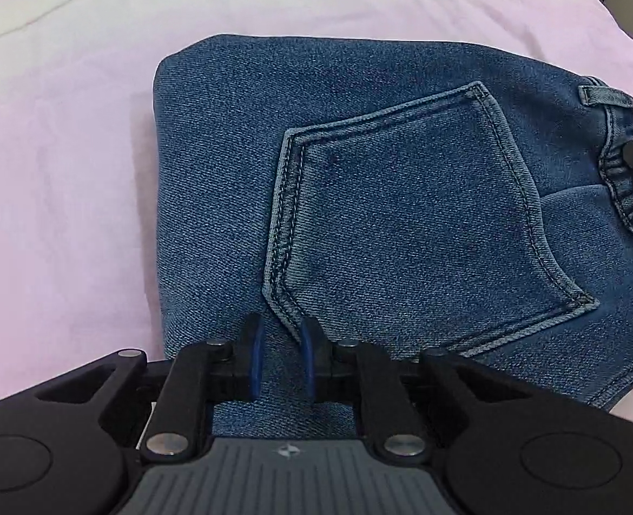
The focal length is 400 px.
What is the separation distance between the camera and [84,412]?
0.06m

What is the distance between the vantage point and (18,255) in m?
0.18

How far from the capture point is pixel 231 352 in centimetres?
10.5

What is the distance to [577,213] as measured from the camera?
0.624ft

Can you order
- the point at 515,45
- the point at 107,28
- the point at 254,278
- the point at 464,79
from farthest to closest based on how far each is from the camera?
the point at 515,45 > the point at 107,28 > the point at 464,79 > the point at 254,278

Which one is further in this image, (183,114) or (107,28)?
(107,28)

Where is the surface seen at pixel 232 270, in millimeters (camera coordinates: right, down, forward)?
(-34, 5, 160)

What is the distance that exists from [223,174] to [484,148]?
128 millimetres

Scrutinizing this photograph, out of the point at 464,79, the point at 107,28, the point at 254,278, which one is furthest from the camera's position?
the point at 107,28

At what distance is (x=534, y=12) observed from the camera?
342 mm

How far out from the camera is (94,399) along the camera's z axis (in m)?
0.07

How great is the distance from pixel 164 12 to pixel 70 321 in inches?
9.72

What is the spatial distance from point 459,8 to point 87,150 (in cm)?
35.0

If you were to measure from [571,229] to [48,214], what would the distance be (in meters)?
0.29

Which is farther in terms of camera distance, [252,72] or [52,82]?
[52,82]

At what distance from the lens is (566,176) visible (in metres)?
0.20

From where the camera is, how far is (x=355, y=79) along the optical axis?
190 mm

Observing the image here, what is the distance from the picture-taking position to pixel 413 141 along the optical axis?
0.18 metres

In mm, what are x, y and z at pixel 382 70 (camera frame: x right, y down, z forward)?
(36, -96, 194)

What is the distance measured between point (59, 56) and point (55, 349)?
8.76 inches

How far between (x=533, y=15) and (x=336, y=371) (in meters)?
0.44

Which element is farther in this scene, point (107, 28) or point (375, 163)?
point (107, 28)

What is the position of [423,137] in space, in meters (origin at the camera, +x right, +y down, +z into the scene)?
(0.052, -0.057, 0.186)
